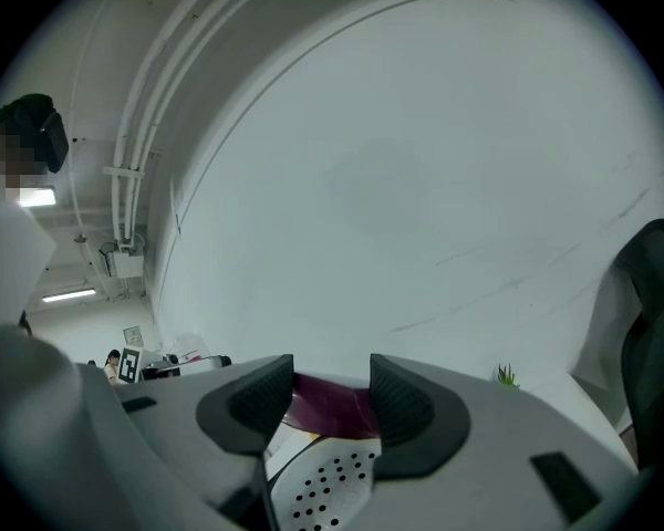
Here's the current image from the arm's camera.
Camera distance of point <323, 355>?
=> Approx. 47.8 centimetres
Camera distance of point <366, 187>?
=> Approx. 38.5 centimetres
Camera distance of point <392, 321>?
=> Approx. 37.9 centimetres
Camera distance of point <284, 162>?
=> Approx. 49.6 centimetres
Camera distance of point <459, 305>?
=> Approx. 30.6 centimetres
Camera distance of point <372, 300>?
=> Approx. 40.0 centimetres
